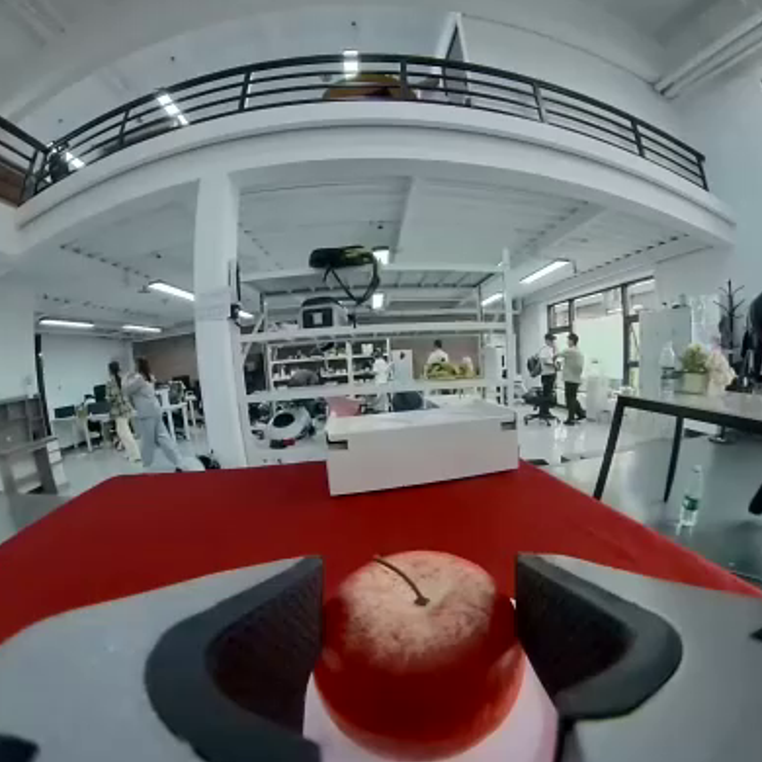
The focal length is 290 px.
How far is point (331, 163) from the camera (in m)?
1.64
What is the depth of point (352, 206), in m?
2.68
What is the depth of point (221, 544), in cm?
23.5
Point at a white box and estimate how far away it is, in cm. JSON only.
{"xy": [473, 436], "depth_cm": 36.2}
